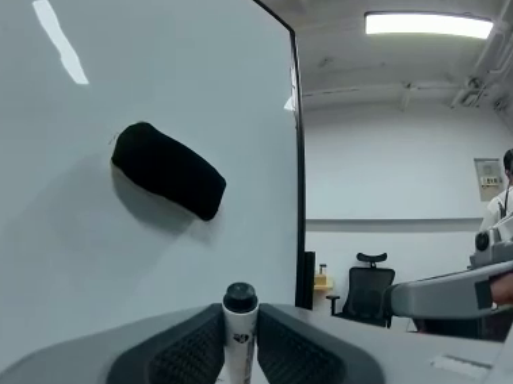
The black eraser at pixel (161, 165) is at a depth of 17 centimetres.
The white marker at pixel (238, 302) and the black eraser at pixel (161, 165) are 13 centimetres apart.
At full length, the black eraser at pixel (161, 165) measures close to 11 centimetres.
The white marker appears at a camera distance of 10 centimetres.
